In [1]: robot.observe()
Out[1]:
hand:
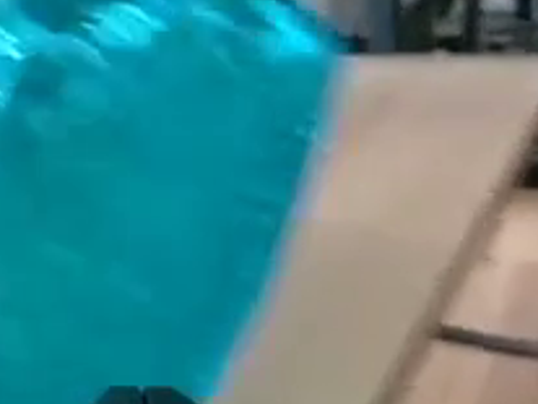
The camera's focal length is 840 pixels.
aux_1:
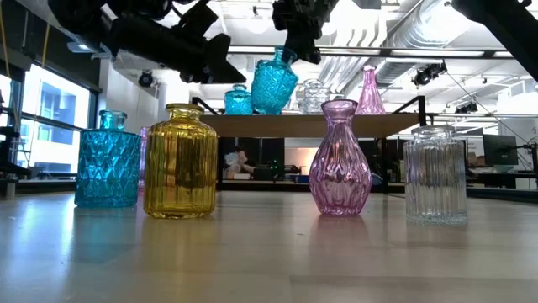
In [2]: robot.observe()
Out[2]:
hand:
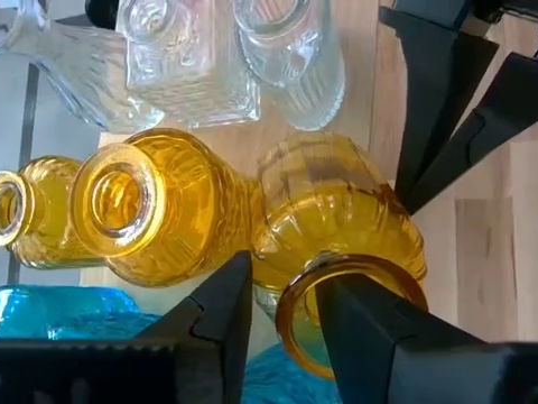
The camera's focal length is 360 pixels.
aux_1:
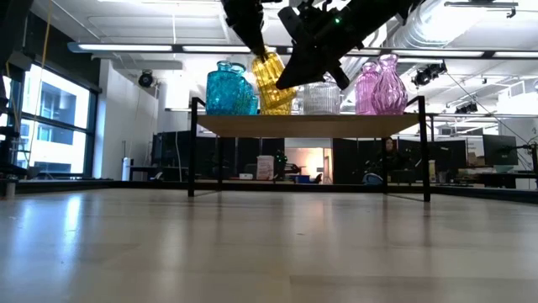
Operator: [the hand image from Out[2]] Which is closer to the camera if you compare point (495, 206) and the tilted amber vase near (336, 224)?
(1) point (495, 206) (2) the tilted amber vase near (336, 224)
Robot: 2
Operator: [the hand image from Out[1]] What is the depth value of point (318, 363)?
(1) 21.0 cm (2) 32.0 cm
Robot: 1
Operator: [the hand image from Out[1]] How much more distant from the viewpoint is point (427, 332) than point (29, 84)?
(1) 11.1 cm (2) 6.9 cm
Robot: 1
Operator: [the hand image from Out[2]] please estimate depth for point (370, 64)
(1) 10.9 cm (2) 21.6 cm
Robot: 2
